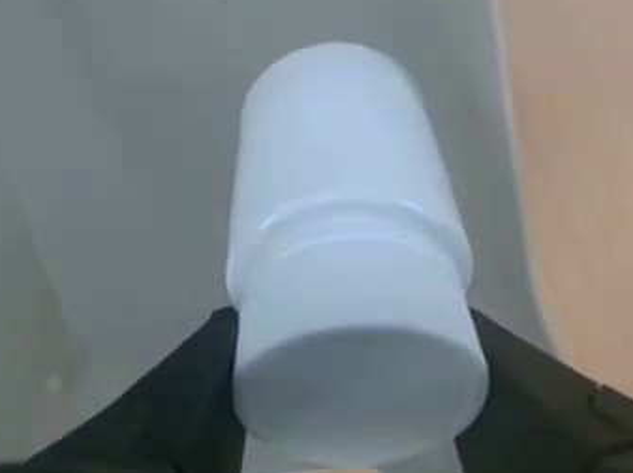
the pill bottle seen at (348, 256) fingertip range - 0.033 m
